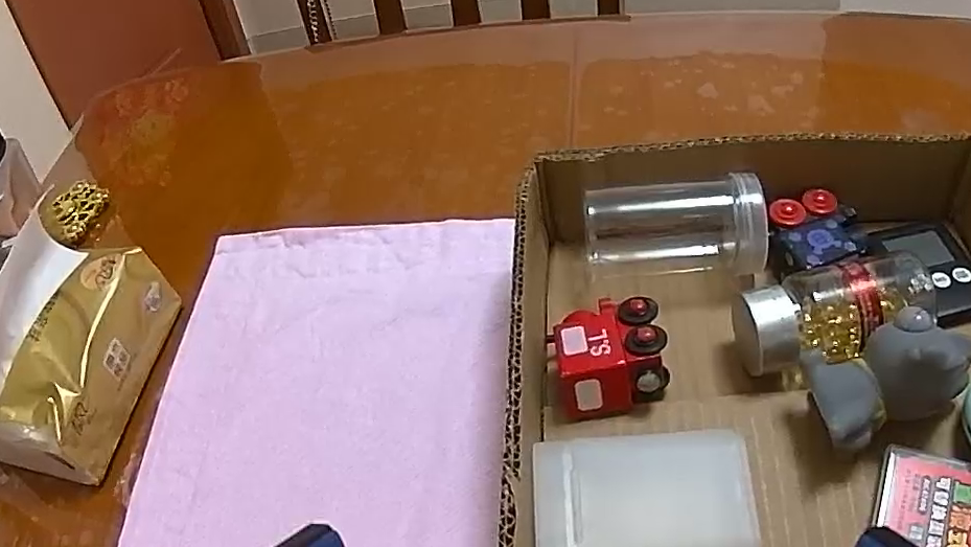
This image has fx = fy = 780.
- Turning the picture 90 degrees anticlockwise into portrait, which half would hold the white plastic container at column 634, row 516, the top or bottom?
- top
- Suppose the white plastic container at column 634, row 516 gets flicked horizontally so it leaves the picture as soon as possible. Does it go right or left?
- right
